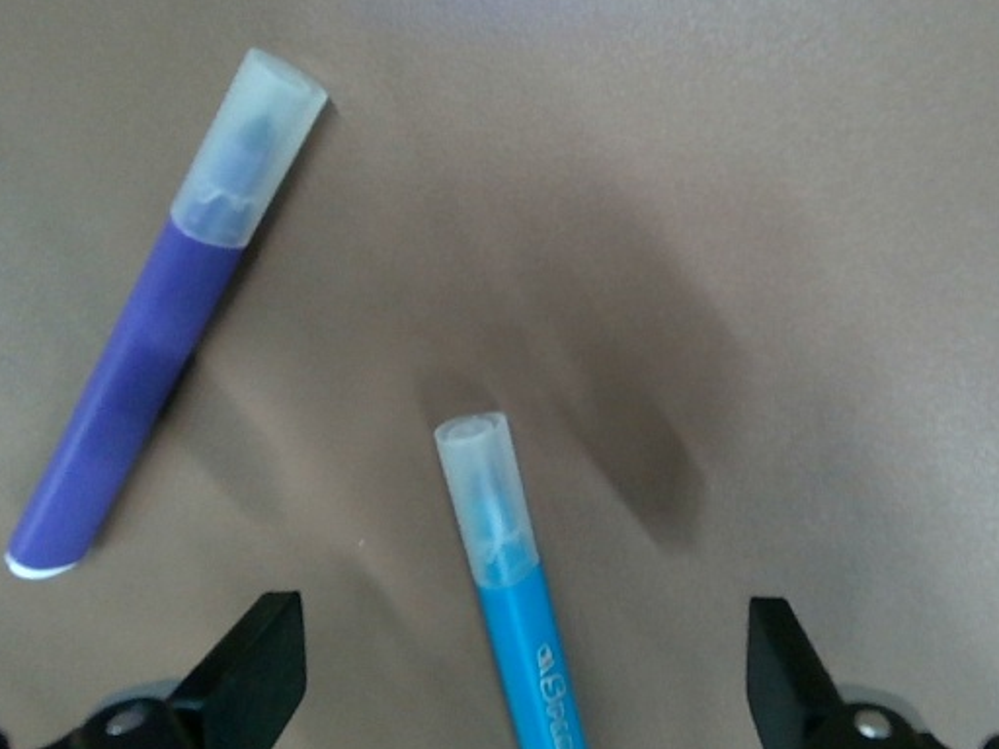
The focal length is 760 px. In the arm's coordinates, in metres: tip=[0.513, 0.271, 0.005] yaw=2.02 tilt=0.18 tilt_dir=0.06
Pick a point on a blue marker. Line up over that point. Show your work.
Blue marker: at (270, 108)
Going straight down, the gripper lands at: (535, 608)
Offset right in the picture: about -0.047 m
Offset up in the picture: about 0.106 m
Picture right, in the arm's axes = (cos(yaw), sin(yaw)) = (cos(2.02), sin(2.02)) = (-0.434, 0.901)
Picture up, in the arm's axes = (-sin(yaw), cos(yaw)) = (-0.901, -0.434)
Move = offset right * picture right + offset up * picture up = -0.047 * (-0.434, 0.901) + 0.106 * (-0.901, -0.434) = (-0.075, -0.088) m
Target = tip + move = (0.513, 0.271) + (-0.075, -0.088) = (0.438, 0.183) m
Length of the move = sqrt((-0.075)^2 + (-0.088)^2) = 0.116 m
Lined up before the move (within 0.02 m)? 0.116 >= 0.02, so no
